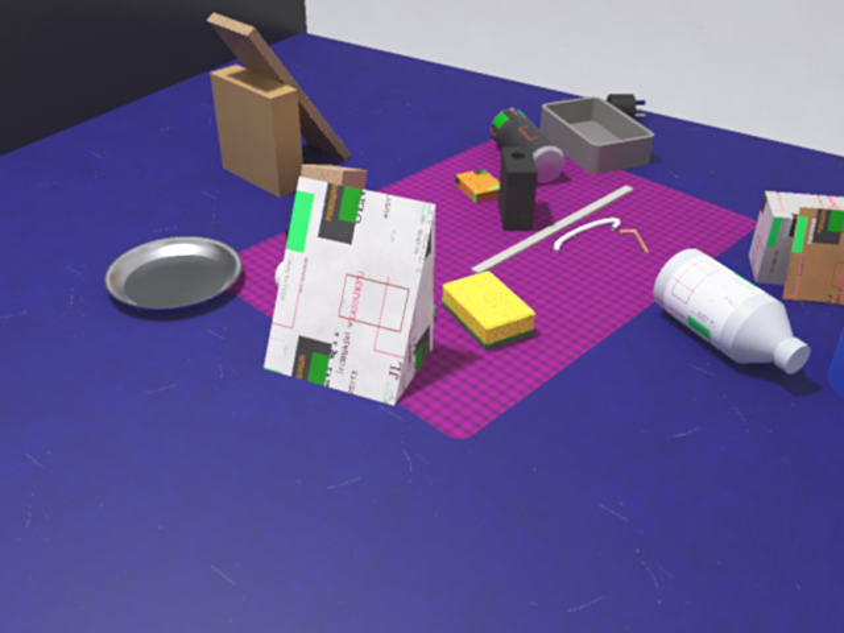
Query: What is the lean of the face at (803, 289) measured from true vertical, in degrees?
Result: around 18 deg
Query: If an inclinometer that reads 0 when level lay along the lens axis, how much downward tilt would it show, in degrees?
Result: around 35 deg
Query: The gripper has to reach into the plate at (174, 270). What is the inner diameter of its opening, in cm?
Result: around 14 centimeters
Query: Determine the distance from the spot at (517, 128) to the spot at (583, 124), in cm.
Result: around 17 centimeters
